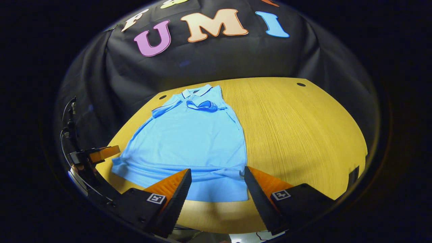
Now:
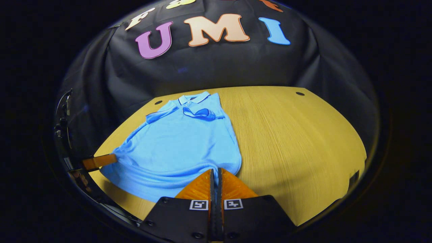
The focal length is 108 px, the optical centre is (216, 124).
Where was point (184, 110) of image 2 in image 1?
[188, 103]
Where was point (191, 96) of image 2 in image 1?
[194, 89]
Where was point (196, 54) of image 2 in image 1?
[196, 49]
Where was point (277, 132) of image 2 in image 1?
[276, 122]
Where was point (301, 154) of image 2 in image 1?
[299, 143]
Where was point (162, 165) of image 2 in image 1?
[169, 155]
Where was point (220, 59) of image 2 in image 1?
[220, 53]
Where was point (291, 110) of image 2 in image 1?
[291, 101]
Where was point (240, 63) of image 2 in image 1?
[240, 56]
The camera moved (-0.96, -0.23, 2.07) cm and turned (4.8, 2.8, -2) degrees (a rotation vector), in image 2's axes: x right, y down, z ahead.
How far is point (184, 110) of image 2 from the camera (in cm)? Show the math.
In image 1: (188, 103)
Lens distortion: small
With the camera's turn undone = (188, 103) rotated by (-4.8, -2.8, 2) degrees = (183, 111)
Parallax in x = 183 − 184 = -1 px, too small to triangulate
Depth ≈ 39.5 cm
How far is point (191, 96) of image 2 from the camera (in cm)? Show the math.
In image 1: (194, 89)
Lens distortion: too large to triangulate
Depth ≈ 53.2 cm
